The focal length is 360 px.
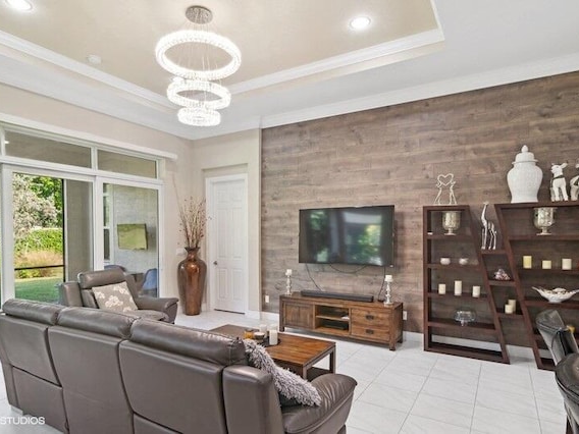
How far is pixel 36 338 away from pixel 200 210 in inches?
163

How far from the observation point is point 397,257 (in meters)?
4.63

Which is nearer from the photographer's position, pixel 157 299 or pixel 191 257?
pixel 157 299

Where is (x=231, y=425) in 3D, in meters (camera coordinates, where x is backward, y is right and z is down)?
(-1.57, -0.25, 0.91)

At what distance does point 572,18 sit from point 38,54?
5091 mm

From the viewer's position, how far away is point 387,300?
4478 mm

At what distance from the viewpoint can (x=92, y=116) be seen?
4811 millimetres

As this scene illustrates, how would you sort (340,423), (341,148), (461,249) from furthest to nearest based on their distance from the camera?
(341,148), (461,249), (340,423)

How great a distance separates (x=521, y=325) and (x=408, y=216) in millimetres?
1669

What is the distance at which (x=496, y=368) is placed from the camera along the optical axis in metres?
3.68

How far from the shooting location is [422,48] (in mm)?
3676

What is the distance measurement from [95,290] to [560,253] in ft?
16.3

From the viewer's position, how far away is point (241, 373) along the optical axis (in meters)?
1.52

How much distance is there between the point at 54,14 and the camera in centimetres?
321

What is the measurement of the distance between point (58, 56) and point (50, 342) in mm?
3265

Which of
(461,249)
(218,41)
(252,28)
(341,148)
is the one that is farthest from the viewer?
(341,148)

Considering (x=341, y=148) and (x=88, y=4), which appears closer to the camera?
(x=88, y=4)

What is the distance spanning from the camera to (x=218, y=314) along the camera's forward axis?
5.99 meters

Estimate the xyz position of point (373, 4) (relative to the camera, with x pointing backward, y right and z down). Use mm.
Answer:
(-3115, 717, -1816)

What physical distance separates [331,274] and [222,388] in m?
3.63

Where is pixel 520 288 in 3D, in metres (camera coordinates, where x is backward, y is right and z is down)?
(-3.71, 2.33, 0.73)

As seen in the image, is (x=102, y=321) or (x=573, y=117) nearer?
(x=102, y=321)

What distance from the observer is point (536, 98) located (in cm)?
390
